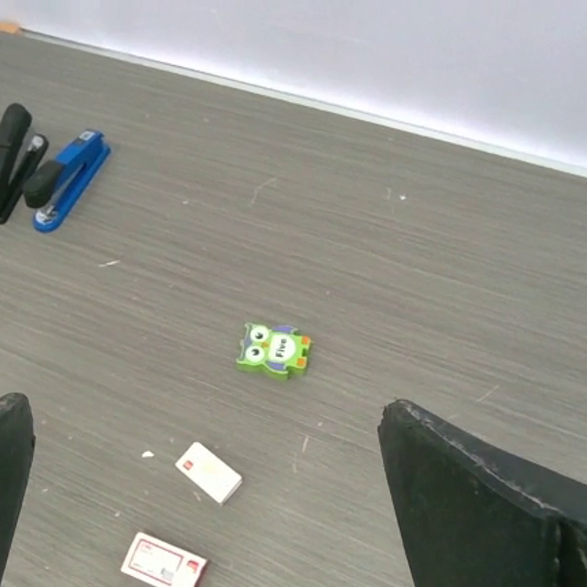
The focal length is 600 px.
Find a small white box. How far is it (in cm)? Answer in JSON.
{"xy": [170, 568], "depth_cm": 51.5}
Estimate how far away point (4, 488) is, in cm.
13.0
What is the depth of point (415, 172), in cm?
71.6
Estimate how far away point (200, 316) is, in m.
0.652
